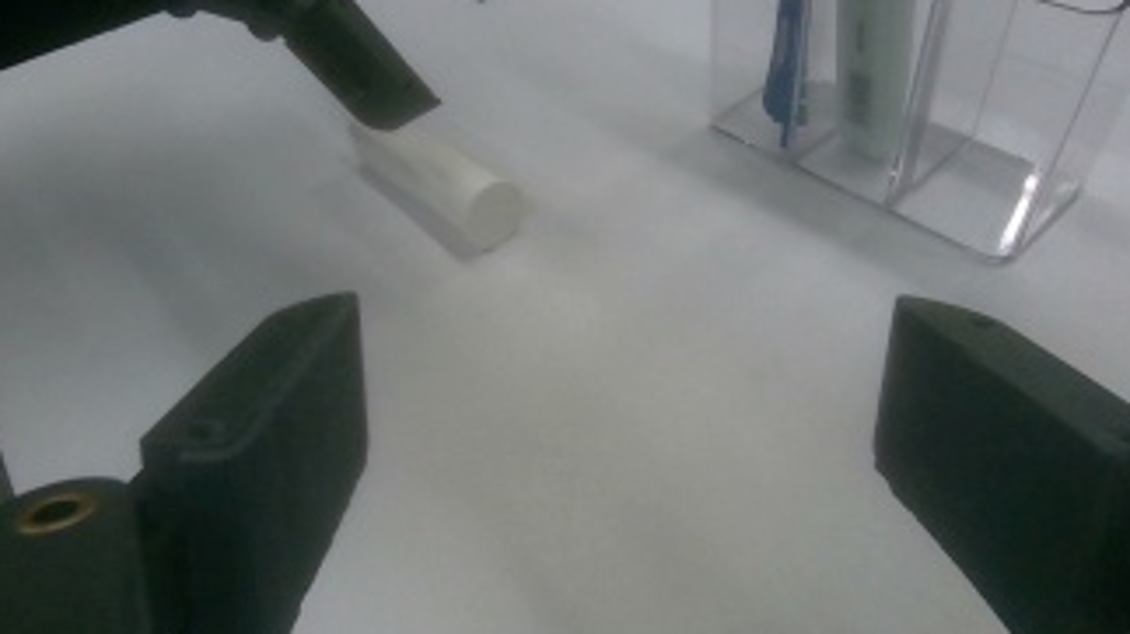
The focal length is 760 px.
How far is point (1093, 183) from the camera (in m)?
0.266
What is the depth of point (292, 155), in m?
0.334
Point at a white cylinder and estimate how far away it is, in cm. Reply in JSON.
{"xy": [414, 159], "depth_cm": 28.6}
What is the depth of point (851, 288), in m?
0.244
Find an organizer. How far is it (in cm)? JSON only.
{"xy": [970, 47], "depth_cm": 20.8}
